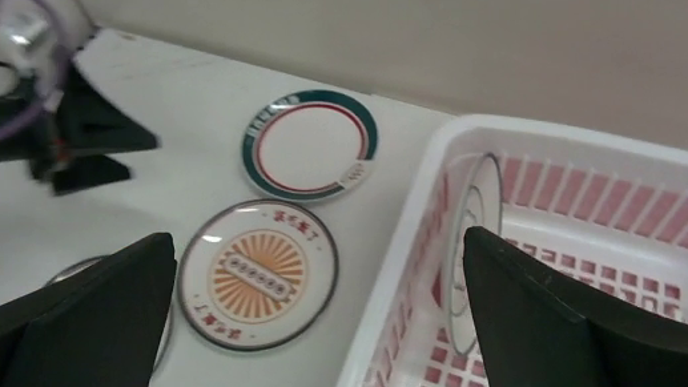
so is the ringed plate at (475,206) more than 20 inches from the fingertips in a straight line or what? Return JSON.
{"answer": false}
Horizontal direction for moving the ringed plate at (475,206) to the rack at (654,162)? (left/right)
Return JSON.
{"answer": "right"}
